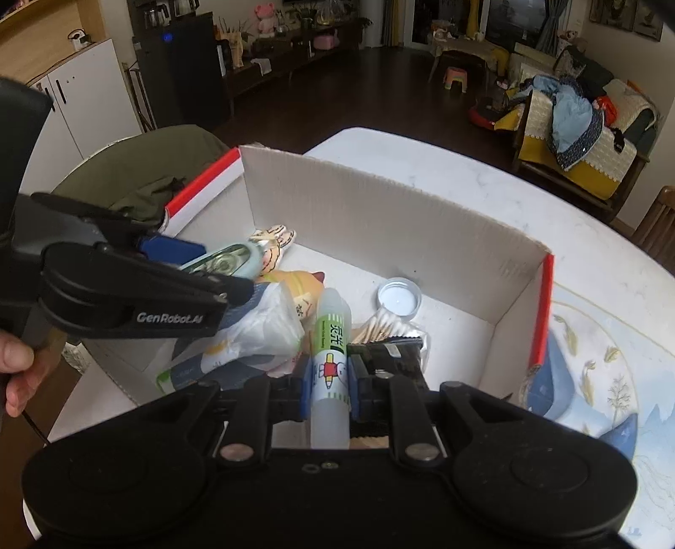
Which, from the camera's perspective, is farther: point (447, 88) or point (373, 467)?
point (447, 88)

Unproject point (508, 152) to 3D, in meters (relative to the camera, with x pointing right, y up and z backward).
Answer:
(1.192, 0.917, -1.723)

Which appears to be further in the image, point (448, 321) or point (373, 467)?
point (448, 321)

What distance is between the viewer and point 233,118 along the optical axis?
2039 mm

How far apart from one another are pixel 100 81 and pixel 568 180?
2654 mm

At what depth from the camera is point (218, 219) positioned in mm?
274

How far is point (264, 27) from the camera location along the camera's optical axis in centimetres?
207.2

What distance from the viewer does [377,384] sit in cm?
10.2

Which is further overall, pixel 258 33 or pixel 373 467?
pixel 258 33

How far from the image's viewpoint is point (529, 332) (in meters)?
0.172

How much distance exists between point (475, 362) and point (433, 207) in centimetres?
13.8

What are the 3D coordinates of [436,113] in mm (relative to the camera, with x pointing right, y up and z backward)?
(797, 1332, -2035)

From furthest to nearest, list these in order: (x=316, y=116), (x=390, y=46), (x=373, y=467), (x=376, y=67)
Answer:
1. (x=390, y=46)
2. (x=376, y=67)
3. (x=316, y=116)
4. (x=373, y=467)

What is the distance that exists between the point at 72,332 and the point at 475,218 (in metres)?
0.235

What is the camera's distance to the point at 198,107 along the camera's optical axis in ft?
5.642

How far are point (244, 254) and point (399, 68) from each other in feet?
11.701

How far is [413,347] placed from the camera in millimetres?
182

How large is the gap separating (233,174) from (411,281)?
0.191 m

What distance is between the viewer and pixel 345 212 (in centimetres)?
26.3

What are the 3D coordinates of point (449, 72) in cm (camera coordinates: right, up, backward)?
(114.5, 210.8, -236.8)

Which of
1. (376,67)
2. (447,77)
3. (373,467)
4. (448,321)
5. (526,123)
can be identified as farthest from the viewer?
(376,67)

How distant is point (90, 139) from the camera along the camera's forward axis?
1.172 meters

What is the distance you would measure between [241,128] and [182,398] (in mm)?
2241
